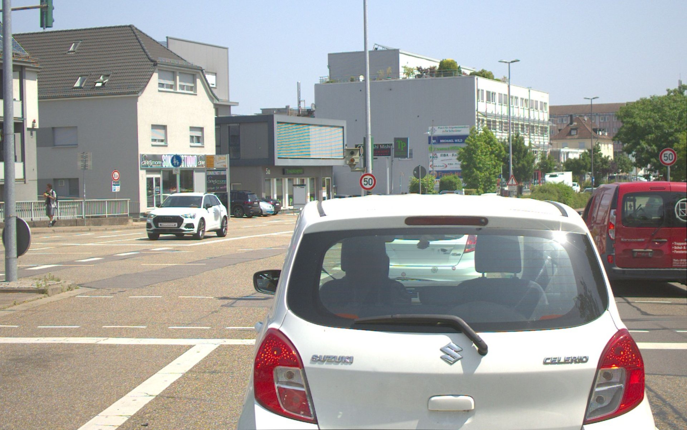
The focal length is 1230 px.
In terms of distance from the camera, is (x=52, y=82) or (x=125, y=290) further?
(x=52, y=82)

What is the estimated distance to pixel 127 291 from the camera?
63.8 ft

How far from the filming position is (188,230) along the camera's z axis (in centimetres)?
4097

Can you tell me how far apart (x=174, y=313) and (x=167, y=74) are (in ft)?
206

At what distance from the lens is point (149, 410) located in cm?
872

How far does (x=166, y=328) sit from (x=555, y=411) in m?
10.0

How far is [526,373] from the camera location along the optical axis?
4364 millimetres

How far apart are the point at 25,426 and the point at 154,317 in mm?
7164

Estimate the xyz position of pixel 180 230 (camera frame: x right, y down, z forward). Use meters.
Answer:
(-5.33, 0.65, 40.81)

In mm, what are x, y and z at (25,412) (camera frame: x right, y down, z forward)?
(-2235, 1419, 8688)

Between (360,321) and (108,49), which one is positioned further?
(108,49)

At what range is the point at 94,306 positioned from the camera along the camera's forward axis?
659 inches

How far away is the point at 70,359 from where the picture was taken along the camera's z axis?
11407 millimetres

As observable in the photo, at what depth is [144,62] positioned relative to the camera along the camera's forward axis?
77898 millimetres

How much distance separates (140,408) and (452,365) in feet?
16.8

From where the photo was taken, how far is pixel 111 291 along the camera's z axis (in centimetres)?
1933

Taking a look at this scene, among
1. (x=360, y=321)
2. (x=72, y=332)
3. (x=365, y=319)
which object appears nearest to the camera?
(x=360, y=321)

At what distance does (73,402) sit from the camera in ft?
29.7

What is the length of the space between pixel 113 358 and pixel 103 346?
0.89 m

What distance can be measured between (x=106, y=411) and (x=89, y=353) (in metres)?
3.30

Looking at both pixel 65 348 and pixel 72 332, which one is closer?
pixel 65 348

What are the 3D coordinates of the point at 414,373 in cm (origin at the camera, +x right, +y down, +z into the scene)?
(26, 57, 434)

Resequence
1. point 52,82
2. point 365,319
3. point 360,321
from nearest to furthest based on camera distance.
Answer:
point 360,321, point 365,319, point 52,82
